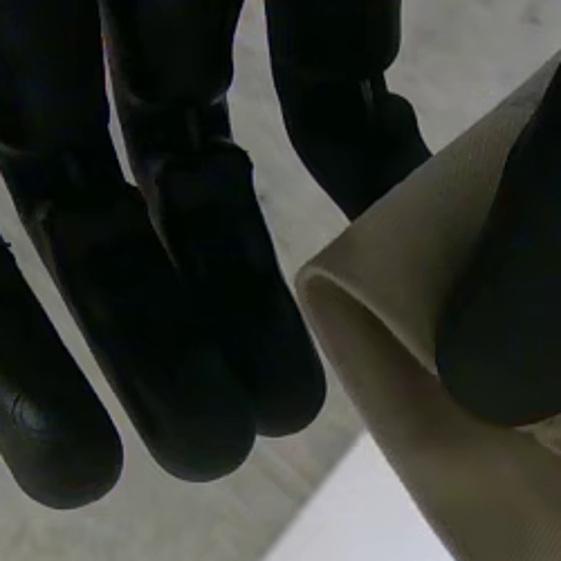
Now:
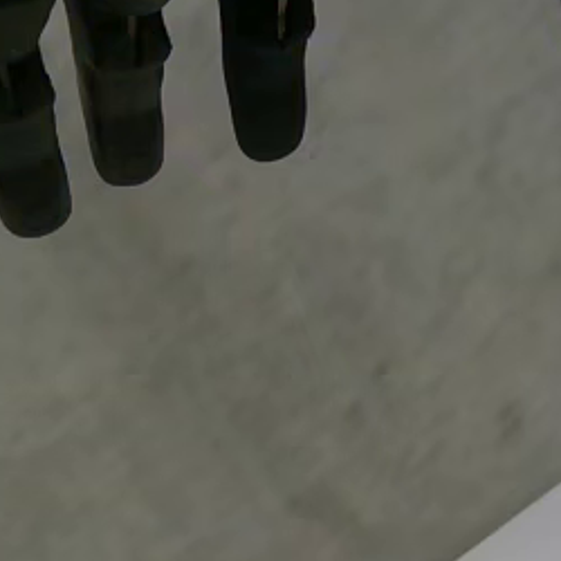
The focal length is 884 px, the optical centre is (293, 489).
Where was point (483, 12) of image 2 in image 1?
out of view
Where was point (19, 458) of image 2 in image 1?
out of view
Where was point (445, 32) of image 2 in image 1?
out of view
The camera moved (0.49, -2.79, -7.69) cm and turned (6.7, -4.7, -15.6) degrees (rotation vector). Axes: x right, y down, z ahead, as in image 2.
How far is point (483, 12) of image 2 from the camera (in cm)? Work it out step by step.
Same point in image 1: out of view, so can't triangulate
Depth ≈ 74.3 cm
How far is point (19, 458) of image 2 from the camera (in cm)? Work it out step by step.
Same point in image 1: out of view, so can't triangulate
Depth ≈ 64.8 cm
